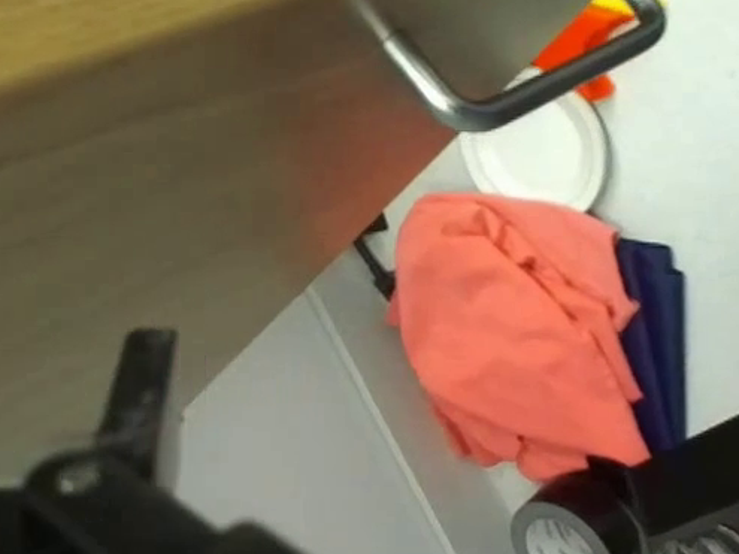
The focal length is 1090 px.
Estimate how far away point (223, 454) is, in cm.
108.1
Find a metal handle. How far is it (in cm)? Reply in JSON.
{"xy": [468, 114], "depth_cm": 26.2}
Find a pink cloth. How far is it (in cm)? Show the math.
Position in the image: (514, 308)
Endpoints: (405, 343), (621, 327)
Span in the image = sqrt((621 - 405)^2 + (343 - 327)^2) = 217 px
Actual span: about 22.1 cm
Depth = focal length * actual span / span in the image = 1090 * 22.1 / 217 = 111.0 cm
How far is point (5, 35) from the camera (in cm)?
16.8
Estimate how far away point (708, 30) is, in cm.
88.8
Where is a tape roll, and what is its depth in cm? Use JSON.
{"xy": [581, 542], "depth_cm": 106.2}
